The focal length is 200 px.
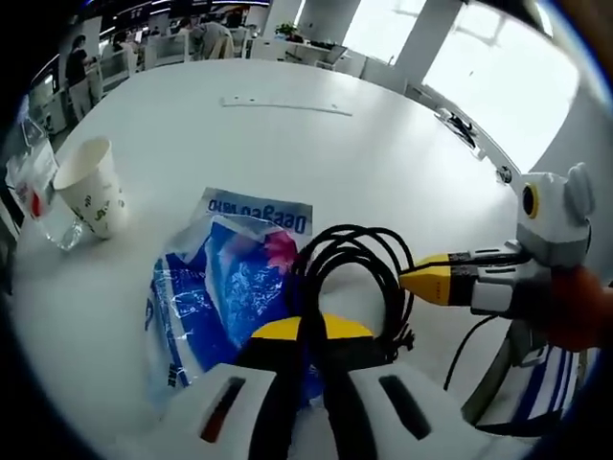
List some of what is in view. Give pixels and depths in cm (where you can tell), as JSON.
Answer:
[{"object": "paper cup", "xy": [92, 187]}, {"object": "black coiled cable", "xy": [349, 278]}, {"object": "striped chair", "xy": [546, 383]}, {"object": "blue plastic bag", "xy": [220, 287], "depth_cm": 11.1}, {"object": "clear plastic bottle", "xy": [38, 192]}, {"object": "white table", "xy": [383, 163], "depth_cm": 32.0}]

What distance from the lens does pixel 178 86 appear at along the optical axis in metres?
0.334

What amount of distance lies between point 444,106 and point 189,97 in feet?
8.731

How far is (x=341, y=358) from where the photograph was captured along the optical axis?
0.069m

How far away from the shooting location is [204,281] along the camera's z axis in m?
0.111

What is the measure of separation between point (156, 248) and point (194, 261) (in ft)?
0.218

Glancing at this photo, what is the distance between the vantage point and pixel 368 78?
122.8 cm

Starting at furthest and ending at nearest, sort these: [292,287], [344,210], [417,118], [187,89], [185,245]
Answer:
[417,118], [187,89], [344,210], [292,287], [185,245]

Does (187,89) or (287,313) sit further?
(187,89)

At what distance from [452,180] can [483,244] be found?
18.6 centimetres

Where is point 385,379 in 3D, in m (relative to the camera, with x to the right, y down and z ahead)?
(0.026, 0.053, 0.053)

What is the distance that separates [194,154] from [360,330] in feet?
0.844

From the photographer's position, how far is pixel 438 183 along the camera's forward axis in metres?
0.357

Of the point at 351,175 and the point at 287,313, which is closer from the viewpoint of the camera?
the point at 287,313

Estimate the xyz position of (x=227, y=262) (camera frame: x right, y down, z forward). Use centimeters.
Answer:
(-5.5, 2.2, 12.1)

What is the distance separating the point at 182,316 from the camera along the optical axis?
0.325 feet

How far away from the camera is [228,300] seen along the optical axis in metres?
0.110

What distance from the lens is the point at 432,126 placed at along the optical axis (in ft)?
2.301
